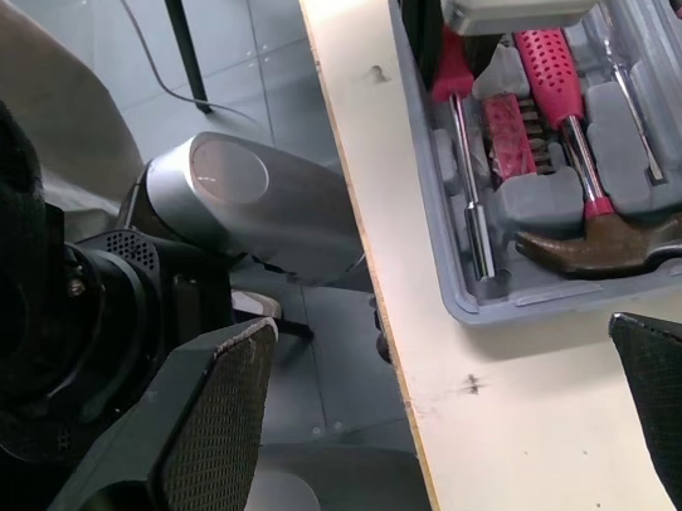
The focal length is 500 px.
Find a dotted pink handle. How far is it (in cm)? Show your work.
Pixel: (545, 53)
Edge pixels: (530, 83), (575, 68)
Size in the image = sqrt((575 - 530)**2 + (83 - 68)**2) = 47 px
True size ~ 2.2 cm
Depth = focal length * true size / size in the image = 500 * 2.2 / 47 = 23.4 cm
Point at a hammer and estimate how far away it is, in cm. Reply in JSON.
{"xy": [615, 248], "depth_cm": 20.2}
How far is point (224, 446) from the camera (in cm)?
7.4
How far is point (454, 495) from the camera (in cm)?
20.5
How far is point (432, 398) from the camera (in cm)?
21.8
